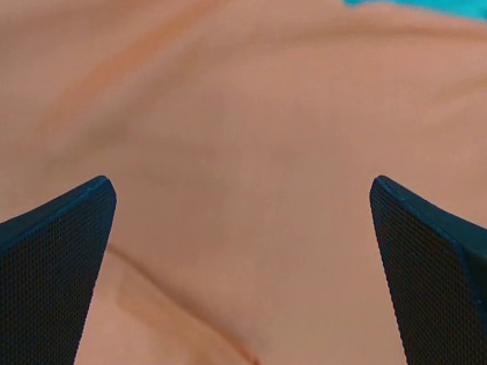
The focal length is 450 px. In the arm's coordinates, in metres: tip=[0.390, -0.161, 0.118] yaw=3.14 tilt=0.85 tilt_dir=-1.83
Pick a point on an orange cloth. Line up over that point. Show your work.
Orange cloth: pixel (141, 24)
Where the gripper would land: (194, 155)
Error right in the picture: about -0.027 m
Error up in the picture: about 0.069 m
Picture right, in the arm's axes = (cos(yaw), sin(yaw)) = (cos(3.14), sin(3.14)) = (-1.000, 0.002)
Picture up, in the arm's axes = (-sin(yaw), cos(yaw)) = (-0.002, -1.000)
Move = error right * picture right + error up * picture up = -0.027 * (-1.000, 0.002) + 0.069 * (-0.002, -1.000) = (0.027, -0.069) m
Goal = tip + move = (0.390, -0.161) + (0.027, -0.069) = (0.417, -0.230) m
Distance to move = sqrt(0.027^2 + (-0.069)^2) = 0.074 m
Lined up before the move (within 0.02 m)? 0.074 >= 0.02, so no
